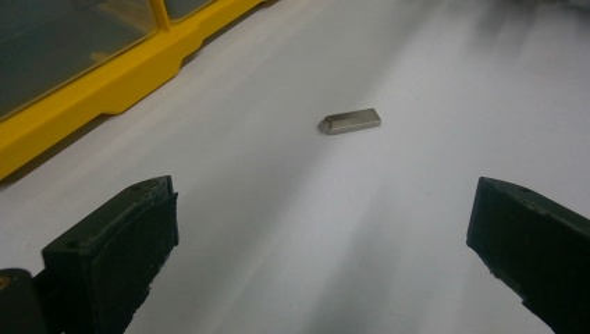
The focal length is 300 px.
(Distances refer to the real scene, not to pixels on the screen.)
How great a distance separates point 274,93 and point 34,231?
15.1 cm

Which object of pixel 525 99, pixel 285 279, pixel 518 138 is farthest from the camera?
pixel 525 99

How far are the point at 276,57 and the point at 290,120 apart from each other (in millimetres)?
67

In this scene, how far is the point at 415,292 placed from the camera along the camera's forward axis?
0.445 ft

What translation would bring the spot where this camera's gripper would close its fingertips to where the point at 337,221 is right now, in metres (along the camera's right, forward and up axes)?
(0.012, 0.041, -0.020)

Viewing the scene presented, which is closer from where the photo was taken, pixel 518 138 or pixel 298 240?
pixel 298 240

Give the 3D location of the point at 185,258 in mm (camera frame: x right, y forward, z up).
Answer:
(-50, 139, -42)

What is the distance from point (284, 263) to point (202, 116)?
107mm

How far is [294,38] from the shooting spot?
249 millimetres

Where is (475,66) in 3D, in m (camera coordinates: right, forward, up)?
(0.144, 0.240, 0.081)

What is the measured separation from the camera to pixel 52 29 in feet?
0.475

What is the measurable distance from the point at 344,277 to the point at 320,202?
0.131 feet

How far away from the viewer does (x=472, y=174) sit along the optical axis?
177 mm

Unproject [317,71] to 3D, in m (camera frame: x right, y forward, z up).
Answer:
(0.017, 0.225, 0.071)

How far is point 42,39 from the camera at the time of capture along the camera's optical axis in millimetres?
143

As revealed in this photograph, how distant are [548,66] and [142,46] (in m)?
0.308

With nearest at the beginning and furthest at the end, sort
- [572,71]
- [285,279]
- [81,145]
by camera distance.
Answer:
[285,279]
[81,145]
[572,71]

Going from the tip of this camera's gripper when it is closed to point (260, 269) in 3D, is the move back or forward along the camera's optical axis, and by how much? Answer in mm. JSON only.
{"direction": "forward", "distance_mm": 25}

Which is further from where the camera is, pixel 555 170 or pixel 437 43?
pixel 437 43

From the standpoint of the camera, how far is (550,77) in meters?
0.236

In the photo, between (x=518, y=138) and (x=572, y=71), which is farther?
(x=572, y=71)

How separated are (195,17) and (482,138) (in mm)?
210

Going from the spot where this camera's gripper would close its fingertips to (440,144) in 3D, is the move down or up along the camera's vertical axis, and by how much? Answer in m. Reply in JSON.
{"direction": "up", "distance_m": 0.022}

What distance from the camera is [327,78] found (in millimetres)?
220

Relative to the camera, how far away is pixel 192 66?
0.218 m

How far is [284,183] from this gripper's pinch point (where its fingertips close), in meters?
0.055

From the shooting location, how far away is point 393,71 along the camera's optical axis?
230mm
